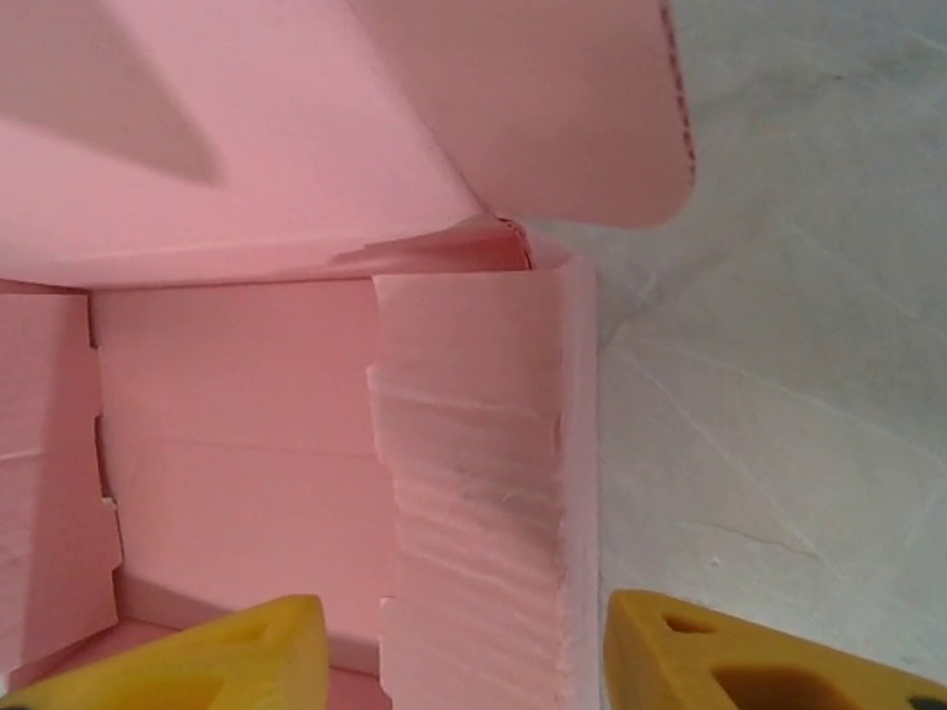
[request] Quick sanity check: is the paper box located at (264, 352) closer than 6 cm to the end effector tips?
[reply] No
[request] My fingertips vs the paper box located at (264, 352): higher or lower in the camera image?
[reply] Lower
